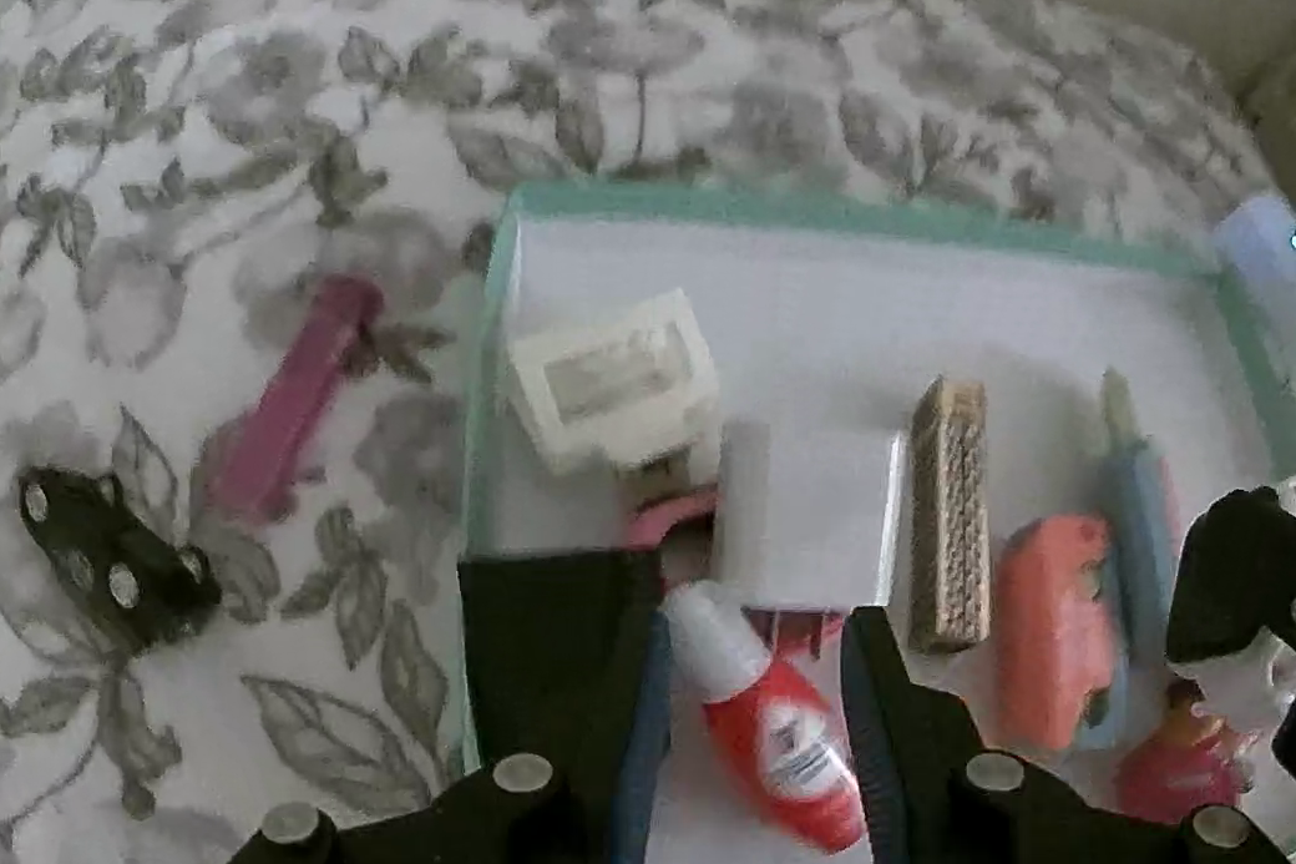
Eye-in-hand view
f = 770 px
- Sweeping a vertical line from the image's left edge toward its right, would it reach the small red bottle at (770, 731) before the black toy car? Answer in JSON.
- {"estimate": "no"}
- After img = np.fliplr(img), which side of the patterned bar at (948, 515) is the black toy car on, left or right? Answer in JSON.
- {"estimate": "right"}
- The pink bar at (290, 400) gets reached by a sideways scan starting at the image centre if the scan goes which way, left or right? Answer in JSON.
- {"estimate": "left"}
